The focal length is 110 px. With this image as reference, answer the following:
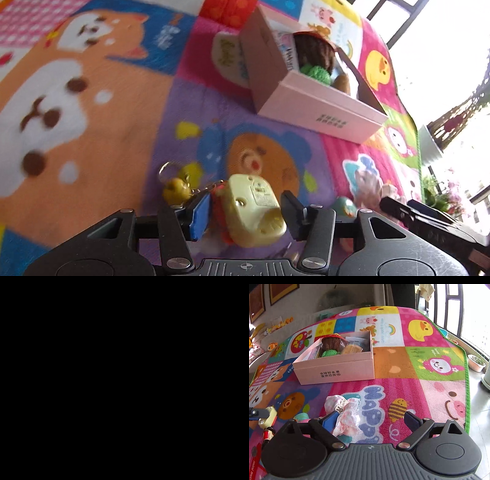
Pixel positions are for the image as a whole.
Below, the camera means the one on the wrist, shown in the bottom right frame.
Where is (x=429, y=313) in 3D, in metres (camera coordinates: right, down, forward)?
(1.875, -2.281, 2.661)

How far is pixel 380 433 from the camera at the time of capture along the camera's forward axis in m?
0.16

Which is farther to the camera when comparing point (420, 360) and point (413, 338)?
point (413, 338)

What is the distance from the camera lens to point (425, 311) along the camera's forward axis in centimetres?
256.3

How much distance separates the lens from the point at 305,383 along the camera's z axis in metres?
0.26

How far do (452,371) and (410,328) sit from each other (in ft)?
0.85

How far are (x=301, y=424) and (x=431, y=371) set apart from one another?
30.3 centimetres

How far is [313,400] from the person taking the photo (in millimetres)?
219

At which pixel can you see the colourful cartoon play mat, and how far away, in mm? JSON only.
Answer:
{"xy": [399, 368], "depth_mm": 281}

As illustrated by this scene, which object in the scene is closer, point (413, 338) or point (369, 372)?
point (369, 372)

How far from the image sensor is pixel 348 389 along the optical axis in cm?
23.6

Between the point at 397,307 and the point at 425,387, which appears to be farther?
the point at 397,307

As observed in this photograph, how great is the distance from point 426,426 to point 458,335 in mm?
2753

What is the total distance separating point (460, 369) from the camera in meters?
0.26

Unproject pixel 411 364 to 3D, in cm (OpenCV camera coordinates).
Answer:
(11.4, -5.9, 29.3)

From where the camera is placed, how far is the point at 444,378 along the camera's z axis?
0.24m

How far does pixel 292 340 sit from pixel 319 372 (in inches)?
17.98

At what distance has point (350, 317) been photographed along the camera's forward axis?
451mm
